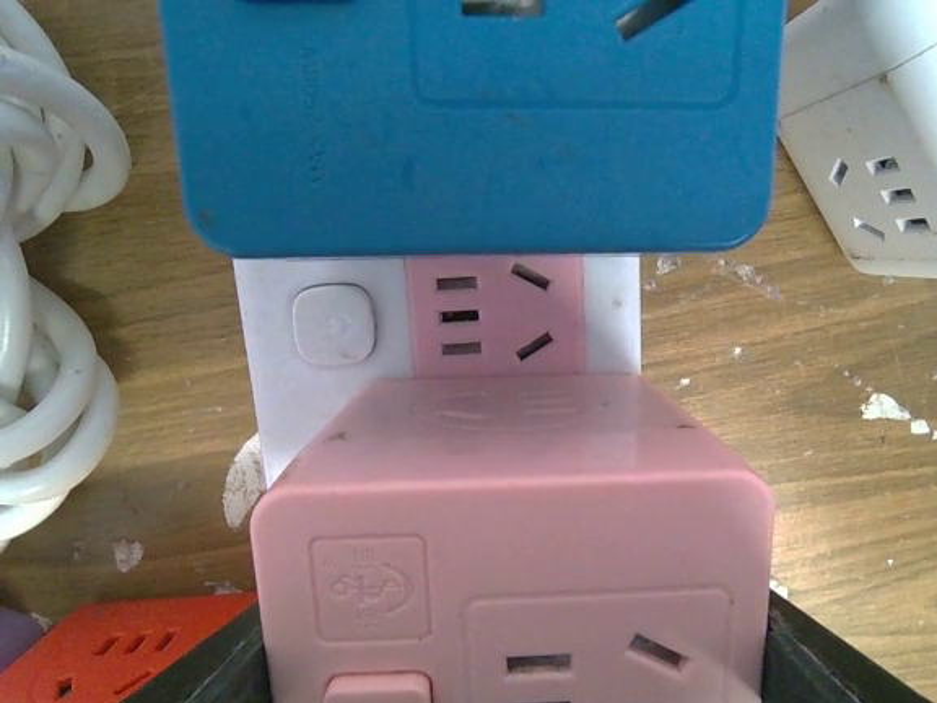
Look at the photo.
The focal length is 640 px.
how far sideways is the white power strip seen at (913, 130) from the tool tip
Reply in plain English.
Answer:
The left/right displacement of the white power strip seen at (913, 130) relative to the tool tip is 6.3 cm right.
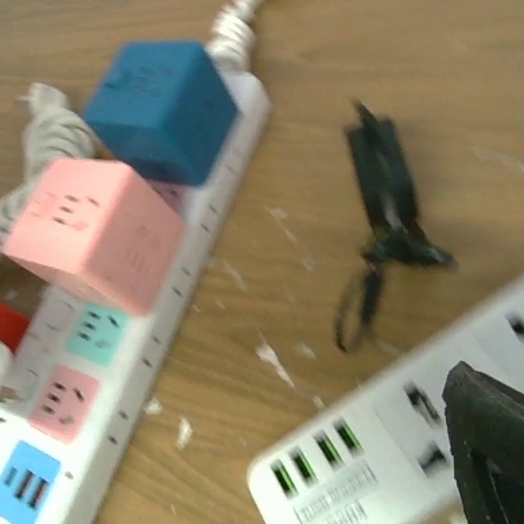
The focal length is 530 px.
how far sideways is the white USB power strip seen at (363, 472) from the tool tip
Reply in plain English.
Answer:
The left/right displacement of the white USB power strip seen at (363, 472) relative to the tool tip is 6.1 cm right.
